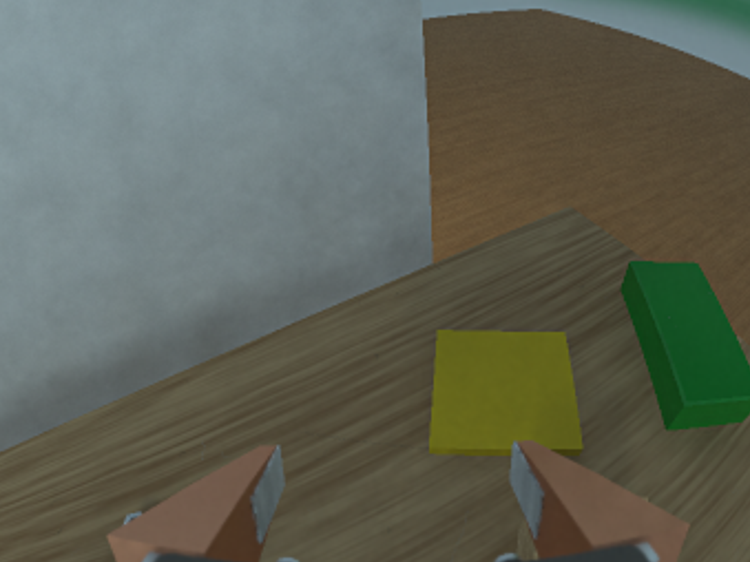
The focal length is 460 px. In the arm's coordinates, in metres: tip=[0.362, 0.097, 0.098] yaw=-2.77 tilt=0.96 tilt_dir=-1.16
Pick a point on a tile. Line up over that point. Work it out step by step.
Tile: at (503, 392)
Where the gripper would land if lowered straight down: (408, 531)
Error right in the picture ≈ 0.048 m
Error up in the picture ≈ 0.062 m
Picture right, in the arm's axes = (cos(yaw), sin(yaw)) = (cos(-2.77), sin(-2.77)) = (-0.932, -0.363)
Picture up, in the arm's axes = (-sin(yaw), cos(yaw)) = (0.363, -0.932)
Move = error right × picture right + error up × picture up = 0.048 × (-0.932, -0.363) + 0.062 × (0.363, -0.932) = (-0.022, -0.075) m
Goal = tip + move = (0.362, 0.097) + (-0.022, -0.075) = (0.340, 0.022) m
Distance to move = √((-0.022)² + (-0.075)²) = 0.078 m
Lined up before moving (within 0.02 m)? 0.078 ≥ 0.02, so no
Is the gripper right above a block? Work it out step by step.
Block: at (689, 346)
Where the gripper would land if lowered straight down: (408, 531)
Error right in the picture ≈ 0.145 m
Error up in the picture ≈ 0.064 m
Picture right, in the arm's axes = (cos(yaw), sin(yaw)) = (cos(-2.77), sin(-2.77)) = (-0.932, -0.363)
Picture up, in the arm's axes = (-sin(yaw), cos(yaw)) = (0.363, -0.932)
Move = error right × picture right + error up × picture up = 0.145 × (-0.932, -0.363) + 0.064 × (0.363, -0.932) = (-0.112, -0.112) m
Goal = tip + move = (0.362, 0.097) + (-0.112, -0.112) = (0.250, -0.015) m
Distance to move = √((-0.112)² + (-0.112)²) = 0.158 m
Lined up (within 0.02 m)? 0.158 ≥ 0.02, so no
